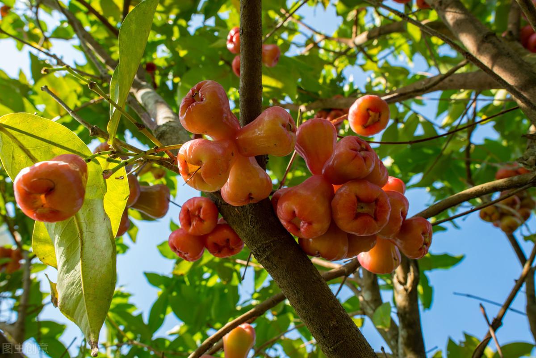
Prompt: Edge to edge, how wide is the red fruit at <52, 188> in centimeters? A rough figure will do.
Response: approx. 5 cm

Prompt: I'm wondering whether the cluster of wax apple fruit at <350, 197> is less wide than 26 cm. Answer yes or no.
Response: yes

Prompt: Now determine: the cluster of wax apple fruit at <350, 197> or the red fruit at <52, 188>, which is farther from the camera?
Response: the cluster of wax apple fruit

